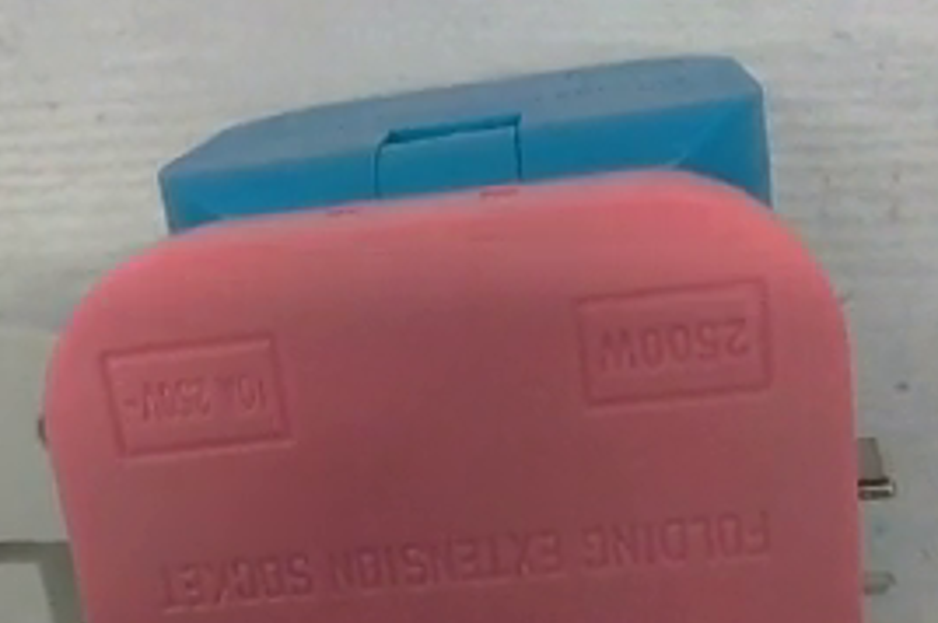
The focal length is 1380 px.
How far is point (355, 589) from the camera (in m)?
0.11
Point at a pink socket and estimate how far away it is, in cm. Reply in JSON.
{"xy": [460, 491], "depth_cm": 10.3}
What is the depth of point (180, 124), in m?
0.19
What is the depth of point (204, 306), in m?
0.10
